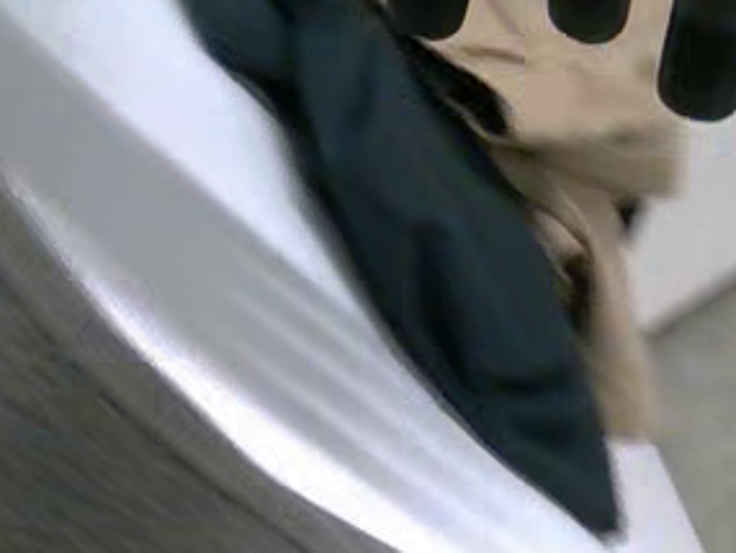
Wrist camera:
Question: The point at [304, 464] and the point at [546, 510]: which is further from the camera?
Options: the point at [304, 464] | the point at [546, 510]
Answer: the point at [546, 510]

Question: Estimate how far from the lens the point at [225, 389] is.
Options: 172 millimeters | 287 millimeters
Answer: 287 millimeters

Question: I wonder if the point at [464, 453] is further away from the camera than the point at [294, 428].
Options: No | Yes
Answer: Yes

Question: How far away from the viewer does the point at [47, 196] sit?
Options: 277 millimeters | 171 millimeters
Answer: 277 millimeters

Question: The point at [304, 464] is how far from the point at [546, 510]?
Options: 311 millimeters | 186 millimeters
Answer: 186 millimeters

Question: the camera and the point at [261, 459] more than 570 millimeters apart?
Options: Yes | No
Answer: No

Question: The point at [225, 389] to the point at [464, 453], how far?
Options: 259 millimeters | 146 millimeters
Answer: 146 millimeters

